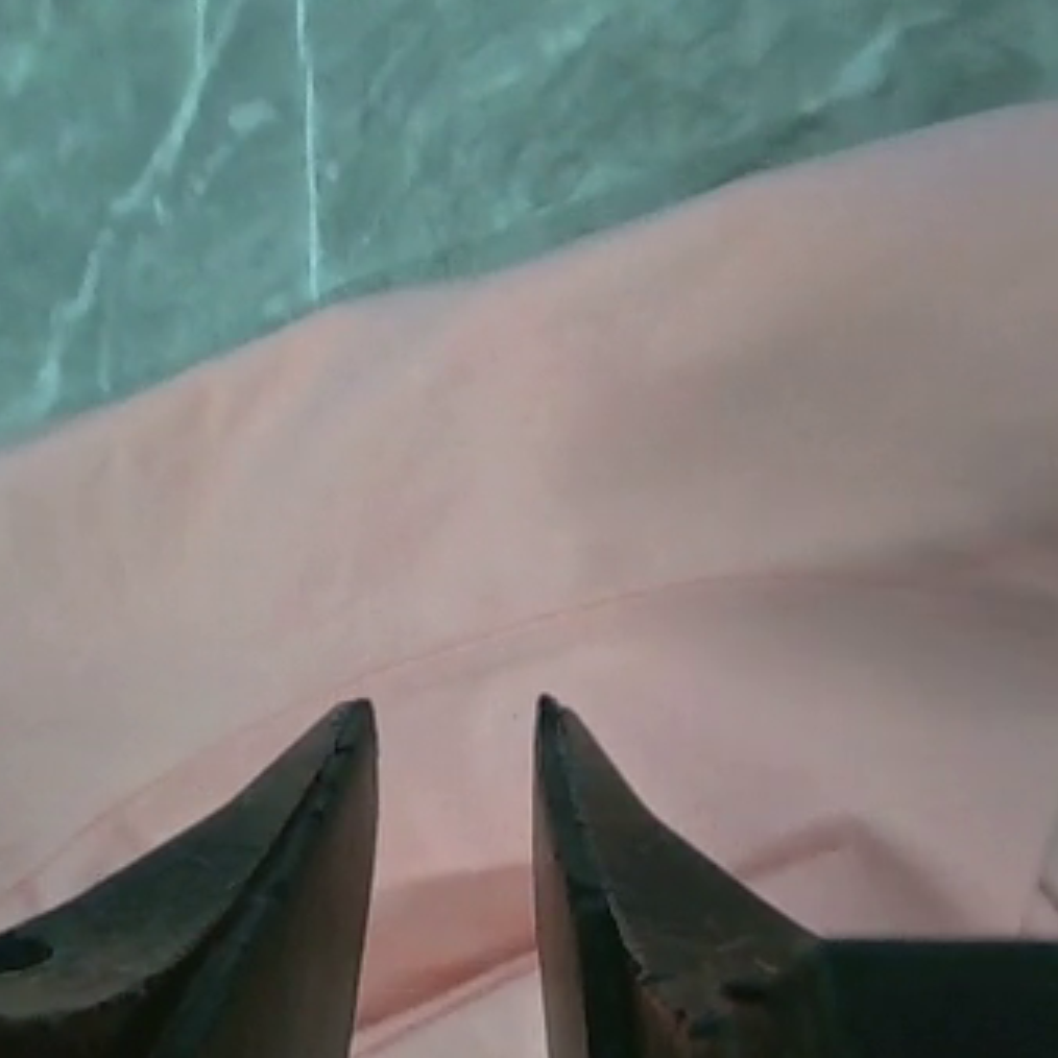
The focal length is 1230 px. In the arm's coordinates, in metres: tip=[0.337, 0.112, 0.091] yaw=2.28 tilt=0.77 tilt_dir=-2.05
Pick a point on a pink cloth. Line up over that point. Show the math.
Pink cloth: pixel (965, 502)
Where the gripper would land: (611, 617)
Gap right in the image ~ 0.058 m
Gap up in the image ~ 0.023 m
Image right, in the arm's axes = (cos(yaw), sin(yaw)) = (cos(2.28), sin(2.28)) = (-0.651, 0.759)
Image up, in the arm's axes = (-sin(yaw), cos(yaw)) = (-0.759, -0.651)
Move = gap right * image right + gap up * image up = 0.058 * (-0.651, 0.759) + 0.023 * (-0.759, -0.651) = (-0.055, 0.029) m
New position = tip + move = (0.337, 0.112) + (-0.055, 0.029) = (0.282, 0.141) m
Distance to move = sqrt((-0.055)**2 + 0.029**2) = 0.062 m
Lined up before the move (within 0.02 m)? 0.062 >= 0.02, so no
